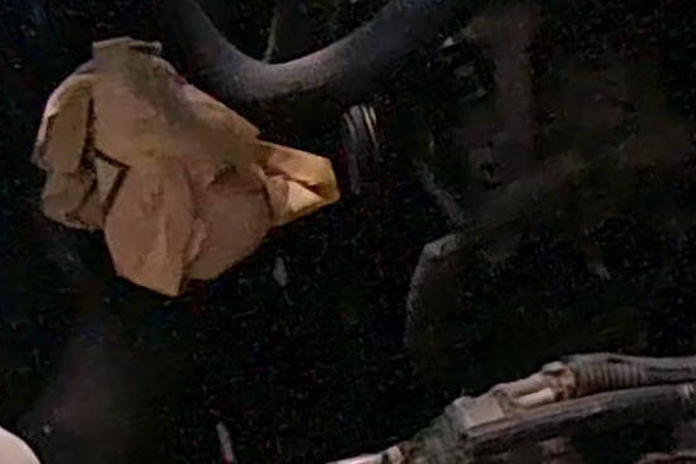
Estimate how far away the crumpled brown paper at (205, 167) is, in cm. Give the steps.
Endpoints: (92, 44), (329, 204)
Physical size ≈ 10.1 cm
Apparent size = √((329 − 92)² + (204 − 44)²) = 286 px
Focal length ≈ 930 px
Depth = focal length × physical size / apparent size = 930 × 10.1 / 286 = 32.8 cm
